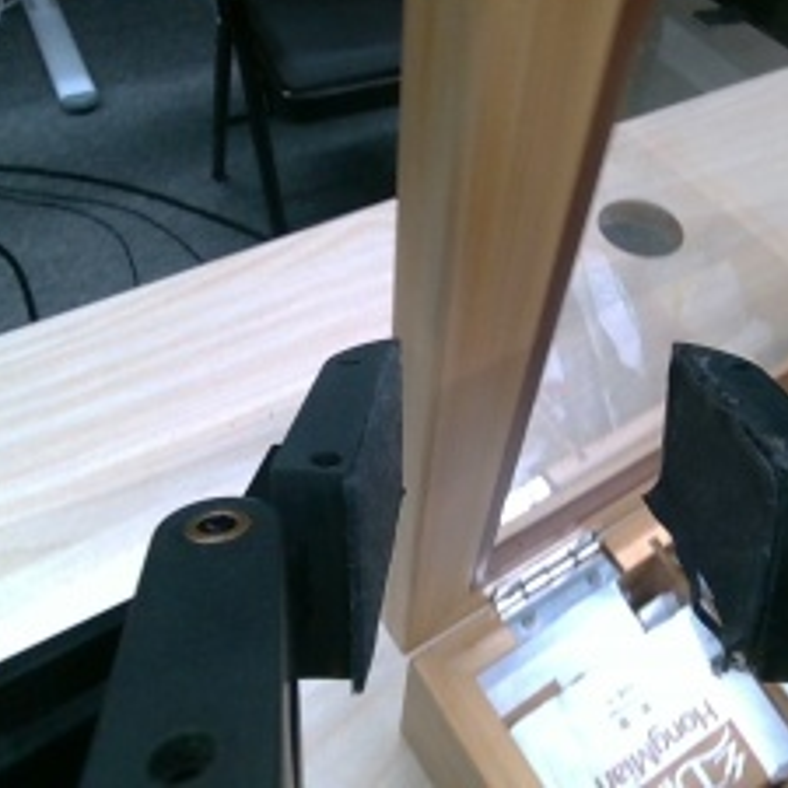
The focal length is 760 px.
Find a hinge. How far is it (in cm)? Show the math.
Pixel: (548, 586)
Opposite edges: (502, 619), (603, 550)
Size in the image = √((603 - 502)² + (619 - 550)²) = 122 px
Real size ≈ 3.7 cm
Depth = focal length · real size / size in the image = 760 · 3.7 / 122 = 23.0 cm
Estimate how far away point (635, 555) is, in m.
0.224
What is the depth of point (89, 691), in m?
0.065
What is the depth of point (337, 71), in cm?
90.3
